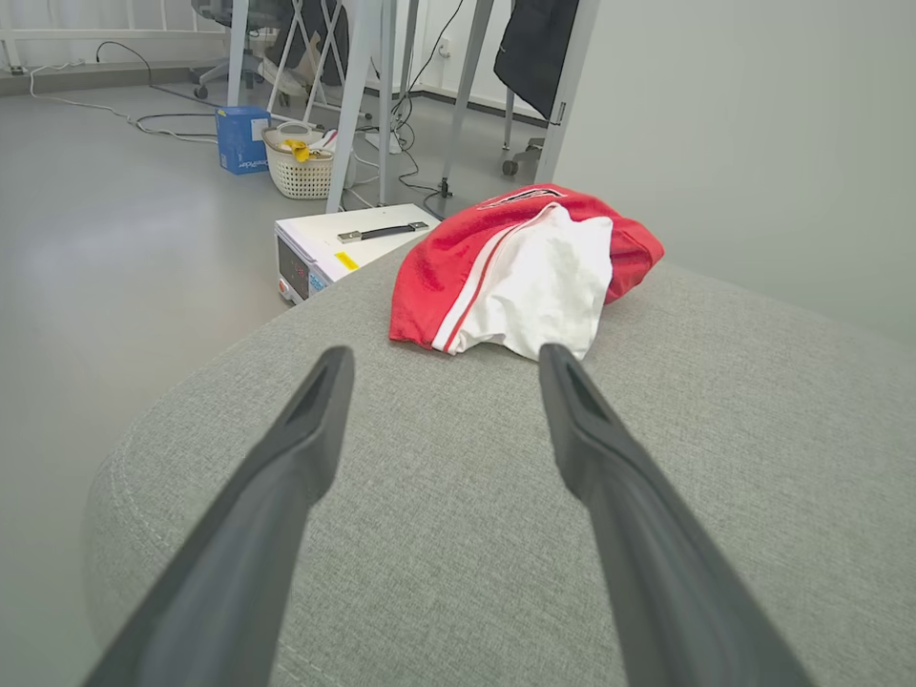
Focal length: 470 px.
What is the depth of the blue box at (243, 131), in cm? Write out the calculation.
True size ≈ 19.1 cm
Opposite edges: (242, 106), (246, 173)
Size in pixels = √((246 − 242)² + (173 − 106)²) = 67 px
Depth = focal length × true size ÷ size in pixels = 470 × 19.1 ÷ 67 = 134.0 cm
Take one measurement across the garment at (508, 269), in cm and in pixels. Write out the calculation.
True size ≈ 17.1 cm
Opposite edges: (403, 263), (643, 277)
Size in pixels = √((643 − 403)² + (277 − 263)²) = 240 px
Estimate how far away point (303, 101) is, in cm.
229.5
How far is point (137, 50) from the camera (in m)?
2.233
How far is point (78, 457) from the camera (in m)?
0.651
